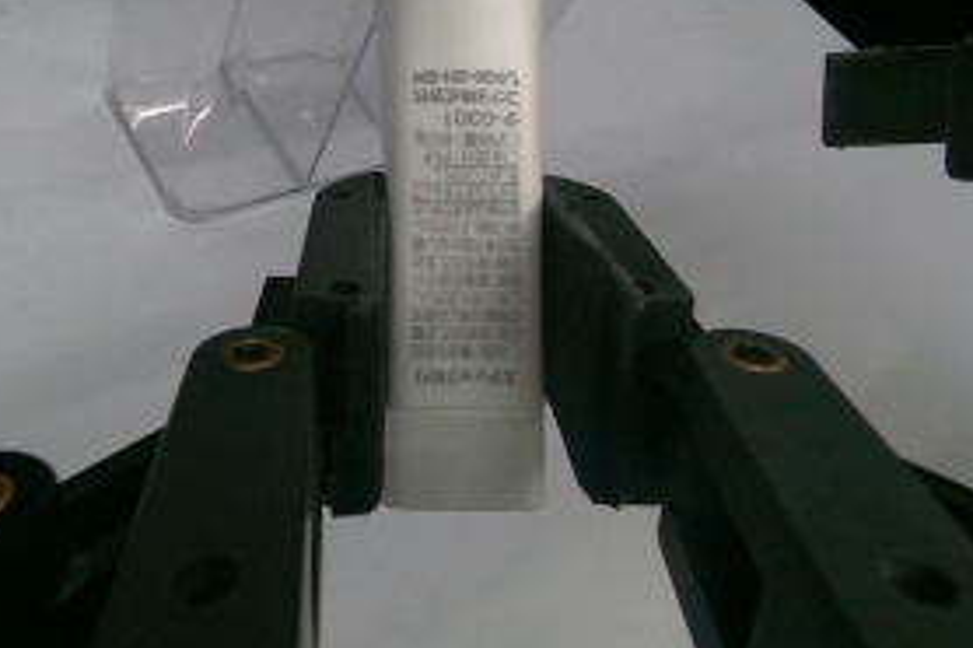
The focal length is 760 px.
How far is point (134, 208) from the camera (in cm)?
21.8
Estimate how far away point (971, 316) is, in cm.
34.9
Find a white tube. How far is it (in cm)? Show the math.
Position in the image: (460, 166)
Endpoints: (386, 162), (540, 162)
Apparent span = 540 - 386 = 154 px
Real span: about 1.9 cm
Distance from the camera = focal length * real span / apparent span = 760 * 1.9 / 154 = 9.4 cm
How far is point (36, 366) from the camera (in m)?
0.181
